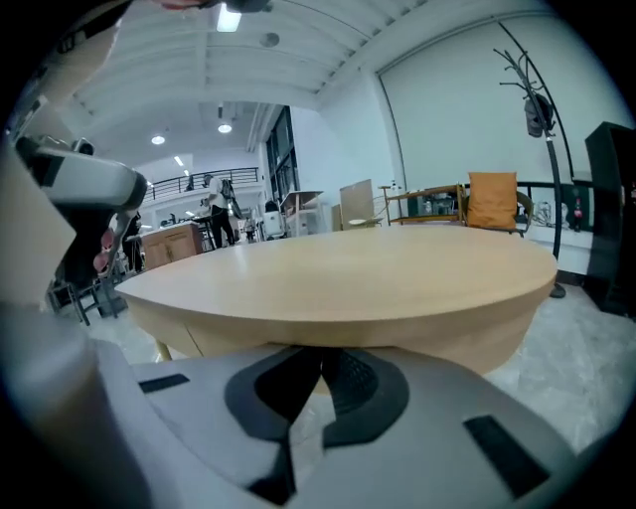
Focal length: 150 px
### How far into the scene is point (428, 151), counting from the camera? Tell me briefly.
The scene depth at point (428, 151) is 1.18 m.

### Please tell me the depth of point (299, 131) as seen from the camera. Tell me briefly.
The camera sees point (299, 131) at a depth of 2.74 m.

### Camera distance of point (269, 135)? Tell me briefly.
The scene depth at point (269, 135) is 4.83 m.

### Report the depth value at point (405, 151). Tell me briefly.
The camera is separated from point (405, 151) by 1.39 m.

### Point (372, 195) is less than 3 m from camera, true?
yes

### How much distance separates the camera from point (357, 169)? Tell me briefly.
Looking through the camera, point (357, 169) is about 1.85 m away.

### Depth estimate for point (352, 186), please. Answer in a sentence.
The estimated depth of point (352, 186) from the camera is 2.01 m.

